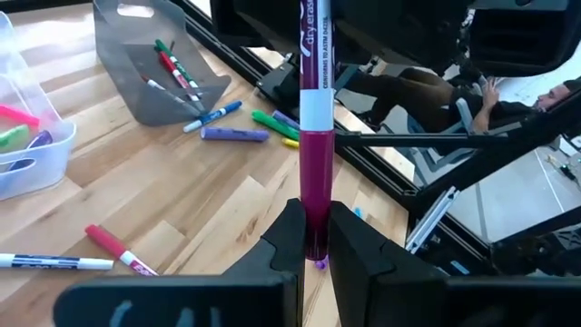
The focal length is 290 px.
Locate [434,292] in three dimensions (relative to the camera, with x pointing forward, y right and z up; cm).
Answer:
(4.2, 2.1, -1.8)

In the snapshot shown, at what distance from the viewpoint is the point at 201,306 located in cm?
3.5

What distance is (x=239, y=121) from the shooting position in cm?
53.0

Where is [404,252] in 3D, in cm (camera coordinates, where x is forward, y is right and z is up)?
(6.9, 2.6, -2.0)

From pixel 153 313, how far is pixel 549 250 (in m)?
0.779

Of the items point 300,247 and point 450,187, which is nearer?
point 300,247

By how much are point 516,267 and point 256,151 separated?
606 mm

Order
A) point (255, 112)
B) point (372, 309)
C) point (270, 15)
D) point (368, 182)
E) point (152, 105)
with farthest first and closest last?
1. point (368, 182)
2. point (255, 112)
3. point (152, 105)
4. point (270, 15)
5. point (372, 309)

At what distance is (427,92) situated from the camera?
1.910 m

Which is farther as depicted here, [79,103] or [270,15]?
[79,103]

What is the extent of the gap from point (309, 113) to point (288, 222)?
3.4 cm

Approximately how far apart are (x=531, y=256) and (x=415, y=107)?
1.519 m

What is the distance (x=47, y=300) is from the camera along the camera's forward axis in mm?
264

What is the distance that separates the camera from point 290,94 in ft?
1.948

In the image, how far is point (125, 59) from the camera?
38.1 centimetres

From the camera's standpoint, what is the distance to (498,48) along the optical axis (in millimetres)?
138

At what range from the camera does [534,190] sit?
3.533 metres

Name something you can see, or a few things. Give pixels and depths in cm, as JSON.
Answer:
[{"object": "magenta marker", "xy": [313, 136], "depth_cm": 9.3}]
